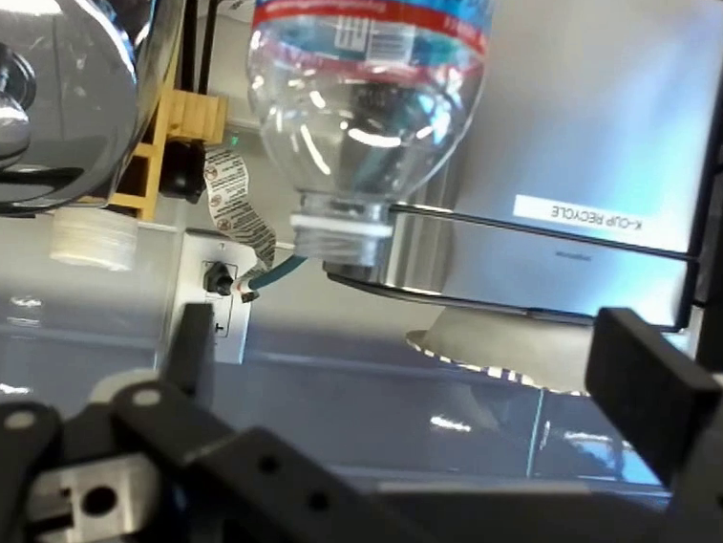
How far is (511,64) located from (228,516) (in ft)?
1.222

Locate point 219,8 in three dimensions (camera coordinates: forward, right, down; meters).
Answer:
(0.516, -0.107, -0.199)

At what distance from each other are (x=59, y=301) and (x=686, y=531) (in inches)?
22.28

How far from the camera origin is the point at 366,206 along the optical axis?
0.185 meters

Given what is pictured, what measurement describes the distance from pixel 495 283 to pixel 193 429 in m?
0.338

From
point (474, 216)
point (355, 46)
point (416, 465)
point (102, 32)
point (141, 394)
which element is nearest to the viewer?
point (141, 394)

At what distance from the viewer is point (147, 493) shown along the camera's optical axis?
0.371ft

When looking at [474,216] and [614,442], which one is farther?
[614,442]

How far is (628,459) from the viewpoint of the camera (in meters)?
0.811

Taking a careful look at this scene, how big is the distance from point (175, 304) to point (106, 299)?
5.9 cm

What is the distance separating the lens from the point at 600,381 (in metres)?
0.164

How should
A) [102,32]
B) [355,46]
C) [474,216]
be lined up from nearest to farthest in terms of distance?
[355,46], [102,32], [474,216]

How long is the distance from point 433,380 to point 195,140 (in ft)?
1.157

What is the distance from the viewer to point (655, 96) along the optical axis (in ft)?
1.502

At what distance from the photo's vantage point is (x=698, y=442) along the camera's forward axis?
0.344 feet

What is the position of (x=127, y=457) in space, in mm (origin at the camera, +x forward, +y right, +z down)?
(108, -37, 30)

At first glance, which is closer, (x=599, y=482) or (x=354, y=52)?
(x=354, y=52)

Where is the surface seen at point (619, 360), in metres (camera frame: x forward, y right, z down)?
(0.156, 0.053, 0.019)

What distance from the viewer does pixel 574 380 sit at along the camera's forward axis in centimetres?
42.5

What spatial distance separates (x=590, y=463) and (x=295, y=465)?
30.14 inches

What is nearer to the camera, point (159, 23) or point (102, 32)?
point (102, 32)

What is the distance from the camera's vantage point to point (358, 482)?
27.19 inches

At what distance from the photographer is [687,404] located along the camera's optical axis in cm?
13.3
